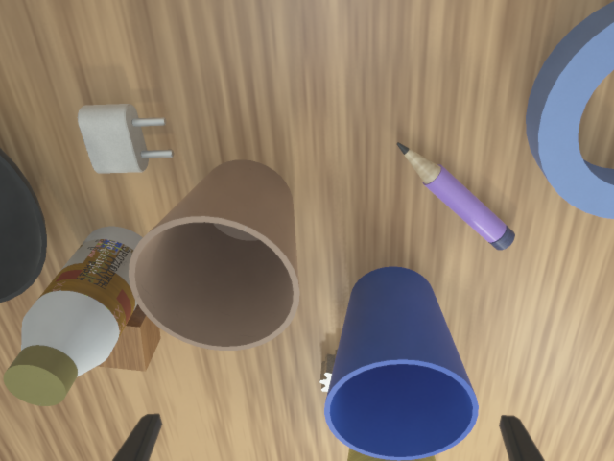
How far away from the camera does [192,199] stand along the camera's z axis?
10.09 inches

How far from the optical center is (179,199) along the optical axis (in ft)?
1.074

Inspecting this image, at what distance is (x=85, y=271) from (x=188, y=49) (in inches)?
5.36

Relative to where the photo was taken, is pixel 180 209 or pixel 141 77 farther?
pixel 141 77

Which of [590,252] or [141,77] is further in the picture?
[590,252]

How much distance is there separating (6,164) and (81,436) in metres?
0.284

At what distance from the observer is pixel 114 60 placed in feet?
0.932

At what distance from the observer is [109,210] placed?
0.336 m

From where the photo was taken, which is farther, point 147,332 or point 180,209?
point 147,332

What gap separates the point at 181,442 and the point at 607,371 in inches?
13.85

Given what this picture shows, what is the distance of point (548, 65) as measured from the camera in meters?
0.257

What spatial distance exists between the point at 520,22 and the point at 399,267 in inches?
6.30

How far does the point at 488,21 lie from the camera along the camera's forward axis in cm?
25.5

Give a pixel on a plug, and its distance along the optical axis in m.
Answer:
(117,137), 0.289 m

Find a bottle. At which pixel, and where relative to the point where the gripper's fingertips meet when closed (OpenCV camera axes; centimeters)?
(75,319), offset (-12.5, -0.1, 14.6)

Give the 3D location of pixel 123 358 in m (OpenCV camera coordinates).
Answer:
(-0.125, 0.087, 0.363)

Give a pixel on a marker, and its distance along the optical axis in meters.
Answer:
[460,200], 0.294 meters

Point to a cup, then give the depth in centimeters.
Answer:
[221,262], 31.7 centimeters

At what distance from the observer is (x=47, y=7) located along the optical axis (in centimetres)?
27.2

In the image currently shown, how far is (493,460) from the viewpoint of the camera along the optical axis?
1.452ft

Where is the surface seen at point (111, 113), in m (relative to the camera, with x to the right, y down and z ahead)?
(-0.104, -0.062, 0.284)
